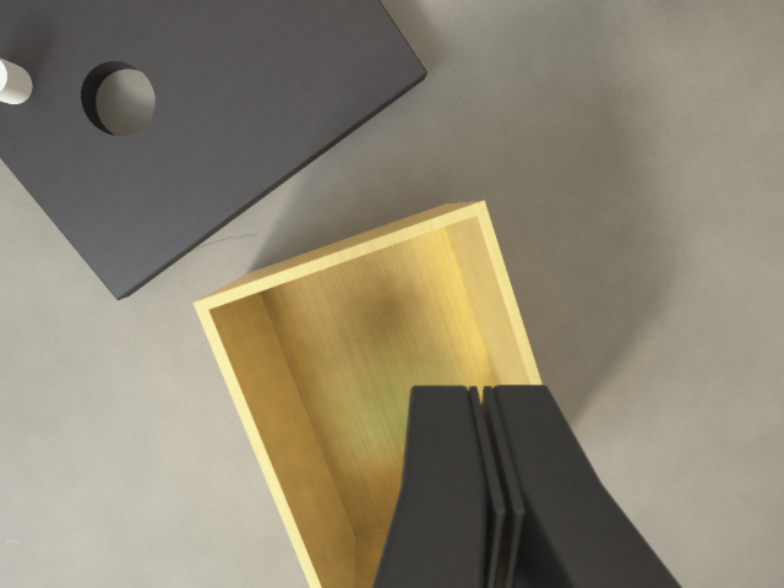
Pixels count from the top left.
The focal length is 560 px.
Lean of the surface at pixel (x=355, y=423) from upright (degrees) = 90
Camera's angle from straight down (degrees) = 9
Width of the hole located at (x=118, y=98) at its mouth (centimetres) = 2.2
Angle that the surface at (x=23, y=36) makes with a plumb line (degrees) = 90
